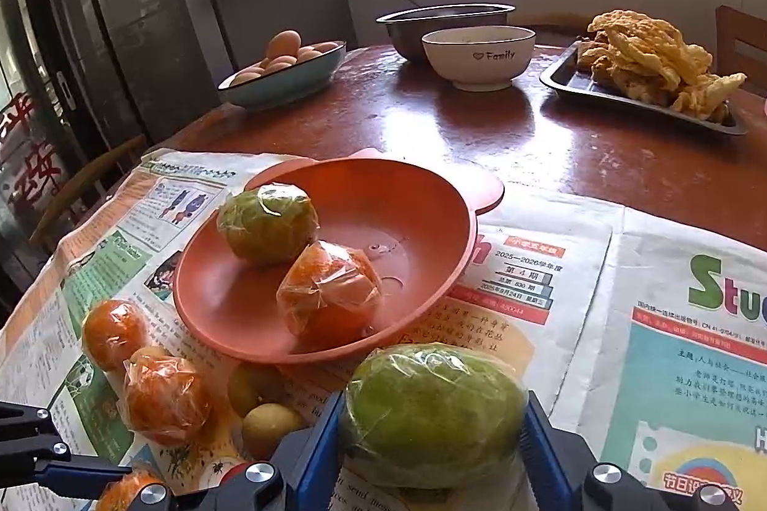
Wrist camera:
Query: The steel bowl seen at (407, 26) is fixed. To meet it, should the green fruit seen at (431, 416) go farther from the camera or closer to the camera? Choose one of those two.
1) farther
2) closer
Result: 1
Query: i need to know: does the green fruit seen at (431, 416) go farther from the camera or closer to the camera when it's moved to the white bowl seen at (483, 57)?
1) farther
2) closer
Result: 1
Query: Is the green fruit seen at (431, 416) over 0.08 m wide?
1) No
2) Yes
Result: 1
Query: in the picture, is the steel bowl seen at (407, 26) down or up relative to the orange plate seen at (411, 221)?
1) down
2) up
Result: 2
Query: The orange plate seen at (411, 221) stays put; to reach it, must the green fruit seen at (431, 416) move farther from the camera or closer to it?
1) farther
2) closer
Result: 1
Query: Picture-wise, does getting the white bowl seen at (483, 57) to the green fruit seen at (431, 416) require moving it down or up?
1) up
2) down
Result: 2
